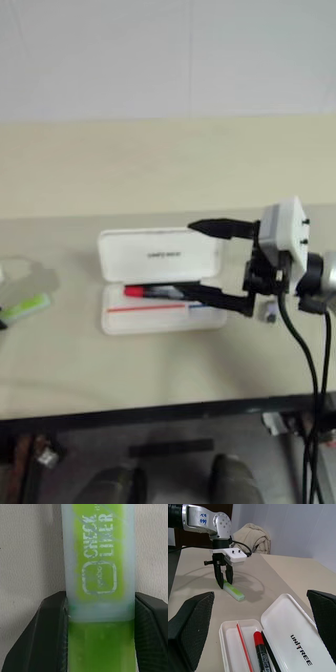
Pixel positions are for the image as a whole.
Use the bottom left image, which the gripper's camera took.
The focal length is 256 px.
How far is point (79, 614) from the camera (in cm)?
9.3
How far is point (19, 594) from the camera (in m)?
0.11
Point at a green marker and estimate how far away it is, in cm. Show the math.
Position in the image: (98, 553)
Edge pixels: (65, 564), (134, 563)
Size in pixels = √((134 - 65)² + (564 - 563)²) = 69 px
Real size ≈ 2.5 cm
Distance from the camera = focal length × real size / size in pixels = 256 × 2.5 / 69 = 9.3 cm
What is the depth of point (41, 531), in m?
0.10
